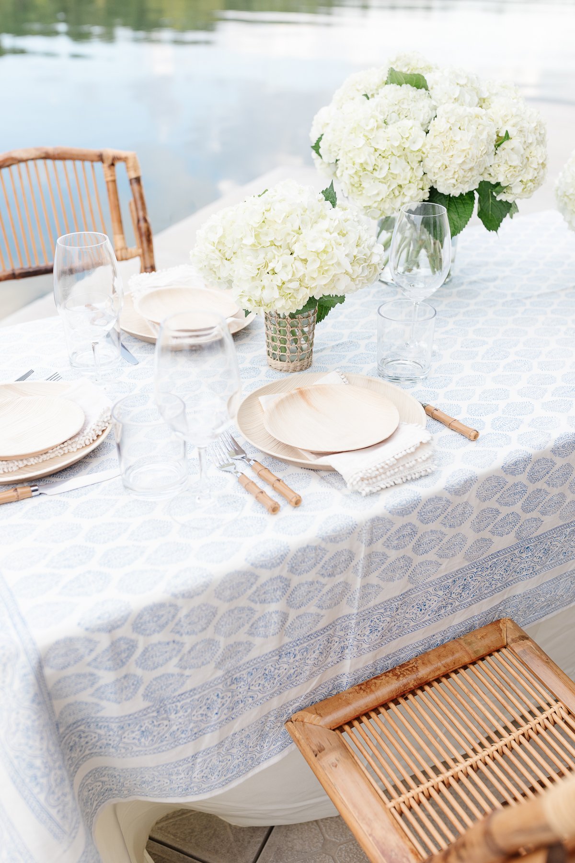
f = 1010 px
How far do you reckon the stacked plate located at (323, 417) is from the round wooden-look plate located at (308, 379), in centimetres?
approx. 11 cm
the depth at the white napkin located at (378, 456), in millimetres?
approx. 1232 mm
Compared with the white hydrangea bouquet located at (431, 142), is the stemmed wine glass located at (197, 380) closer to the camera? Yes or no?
yes
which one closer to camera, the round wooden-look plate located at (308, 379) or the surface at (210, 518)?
the surface at (210, 518)
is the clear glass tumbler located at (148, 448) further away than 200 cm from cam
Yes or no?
no
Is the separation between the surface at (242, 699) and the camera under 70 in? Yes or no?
yes
